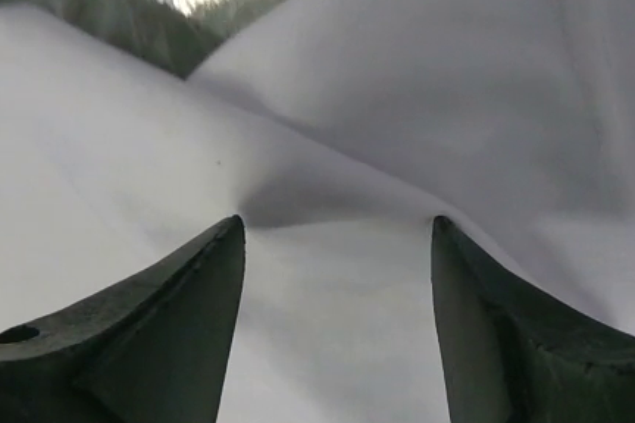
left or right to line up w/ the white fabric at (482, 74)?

right

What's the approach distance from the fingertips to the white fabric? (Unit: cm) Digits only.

2.3

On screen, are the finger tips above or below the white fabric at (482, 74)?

below

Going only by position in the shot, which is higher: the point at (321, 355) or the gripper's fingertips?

the gripper's fingertips

